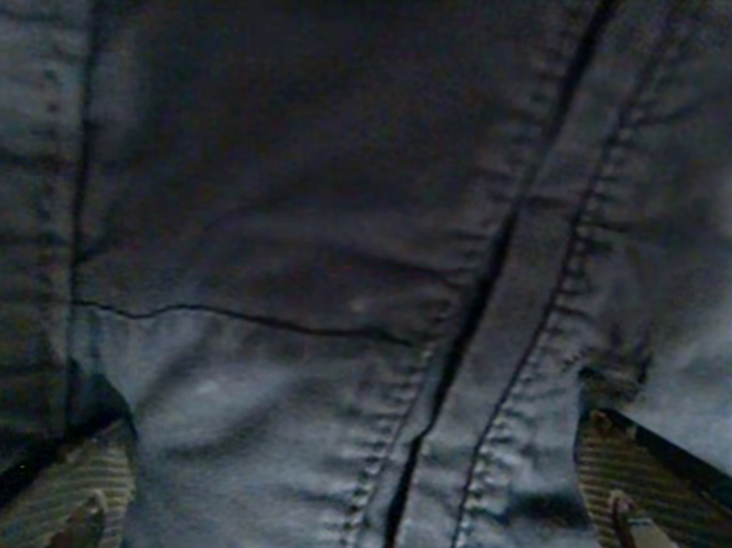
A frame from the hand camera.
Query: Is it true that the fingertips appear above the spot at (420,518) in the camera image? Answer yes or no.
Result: yes
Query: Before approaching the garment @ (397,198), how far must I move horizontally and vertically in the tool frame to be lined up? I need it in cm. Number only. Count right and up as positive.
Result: [0.8, 3.9]
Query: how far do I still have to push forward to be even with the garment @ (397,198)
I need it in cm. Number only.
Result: 1.6
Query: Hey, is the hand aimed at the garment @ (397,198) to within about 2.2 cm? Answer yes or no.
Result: no
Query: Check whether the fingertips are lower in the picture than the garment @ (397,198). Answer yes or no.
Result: yes
